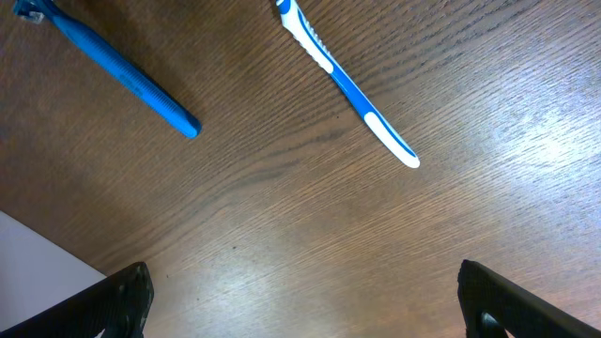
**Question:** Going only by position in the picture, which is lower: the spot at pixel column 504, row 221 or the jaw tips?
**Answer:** the jaw tips

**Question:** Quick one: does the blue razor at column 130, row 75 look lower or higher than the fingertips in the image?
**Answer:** higher

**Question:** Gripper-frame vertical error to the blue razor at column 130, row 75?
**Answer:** up by 4.7 centimeters

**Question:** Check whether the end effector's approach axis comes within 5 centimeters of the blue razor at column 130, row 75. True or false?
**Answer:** false

